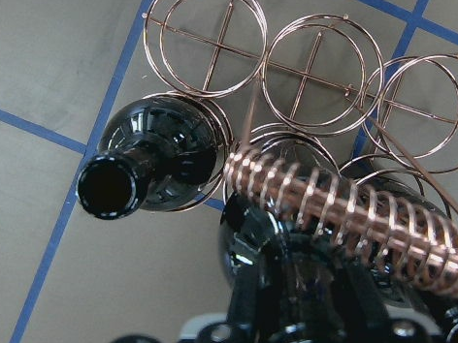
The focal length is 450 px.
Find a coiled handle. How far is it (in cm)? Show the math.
Pixel: (441, 258)
Edges: (366, 263), (396, 197)
Size in pixels = √((396 - 366)² + (263 - 197)²) = 72 px
Real size ≈ 2.0 cm
Depth = focal length × real size / size in pixels = 450 × 2.0 / 72 = 12.5 cm
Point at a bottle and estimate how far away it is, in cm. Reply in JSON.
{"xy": [153, 164], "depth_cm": 21.0}
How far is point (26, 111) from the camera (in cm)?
43.2
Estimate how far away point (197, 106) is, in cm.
30.4
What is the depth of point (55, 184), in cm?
44.1
